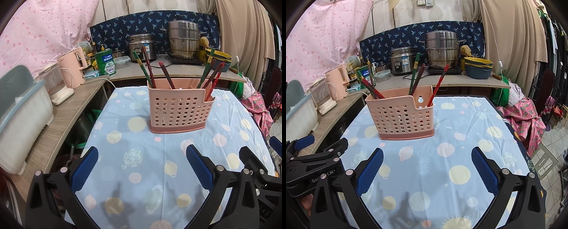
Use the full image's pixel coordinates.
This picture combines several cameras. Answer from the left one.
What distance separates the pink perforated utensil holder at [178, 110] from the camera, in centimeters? 26.1 centimeters.
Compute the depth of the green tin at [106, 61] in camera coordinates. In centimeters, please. 63.6 centimeters.
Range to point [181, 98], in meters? 0.240 meters.
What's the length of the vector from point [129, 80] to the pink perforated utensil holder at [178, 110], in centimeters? 49.0 centimeters.
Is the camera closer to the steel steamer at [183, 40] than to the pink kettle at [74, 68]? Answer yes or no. No.
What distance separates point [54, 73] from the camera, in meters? 0.485 meters.
